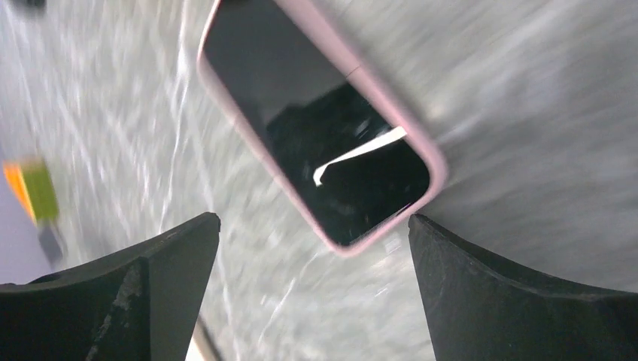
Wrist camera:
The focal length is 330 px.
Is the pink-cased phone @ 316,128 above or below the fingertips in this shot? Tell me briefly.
The pink-cased phone @ 316,128 appears above the fingertips in the shot.
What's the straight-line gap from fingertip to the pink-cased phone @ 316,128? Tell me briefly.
The distance from the fingertips to the pink-cased phone @ 316,128 is 45 mm.
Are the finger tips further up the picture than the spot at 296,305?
Yes.
